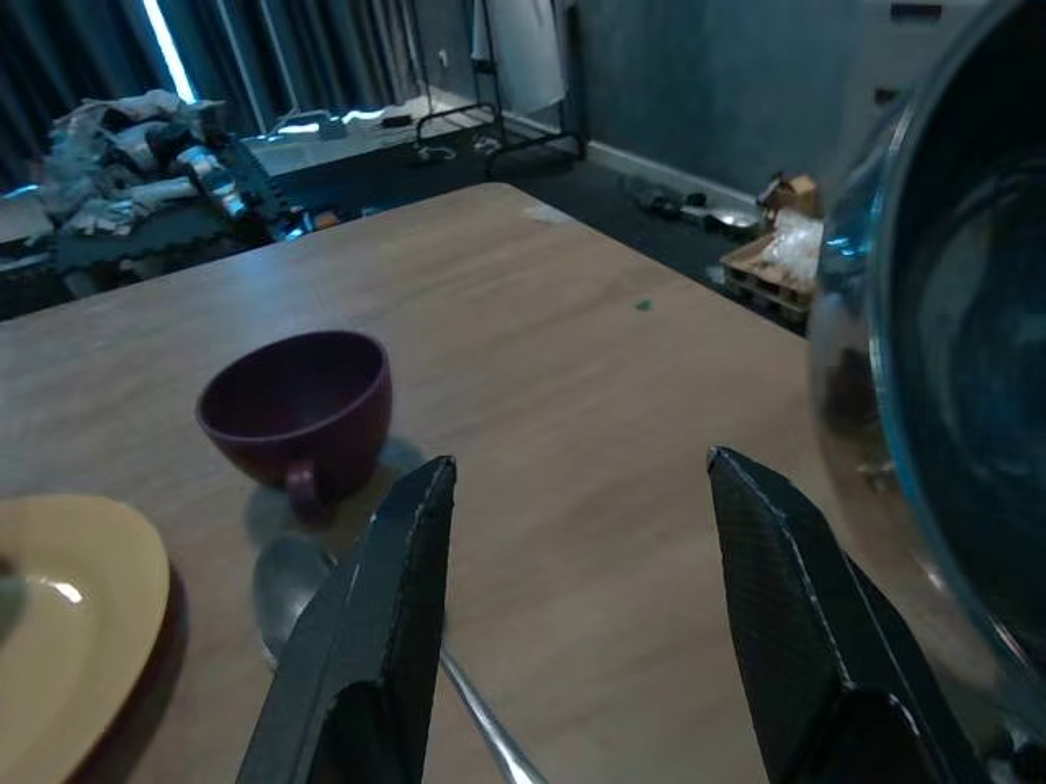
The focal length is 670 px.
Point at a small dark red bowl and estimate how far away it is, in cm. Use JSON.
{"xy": [311, 445], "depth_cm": 29.8}
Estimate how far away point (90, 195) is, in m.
1.70
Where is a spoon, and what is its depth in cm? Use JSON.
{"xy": [291, 567], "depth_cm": 28.4}
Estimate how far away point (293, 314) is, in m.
0.54
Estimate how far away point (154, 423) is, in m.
0.44
